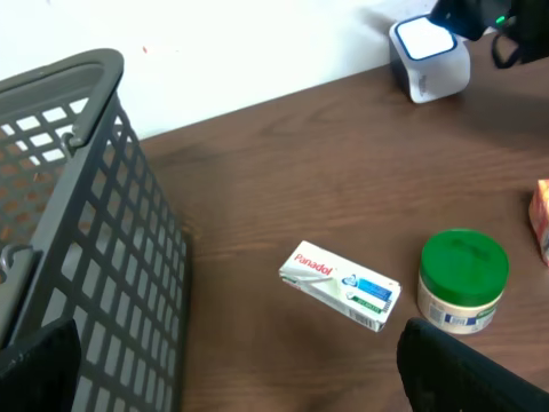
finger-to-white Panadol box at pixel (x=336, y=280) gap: 32.0 centimetres
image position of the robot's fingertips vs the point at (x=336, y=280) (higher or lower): lower
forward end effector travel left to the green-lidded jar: 18.5 centimetres
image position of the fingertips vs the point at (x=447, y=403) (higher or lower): higher
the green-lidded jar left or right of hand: right
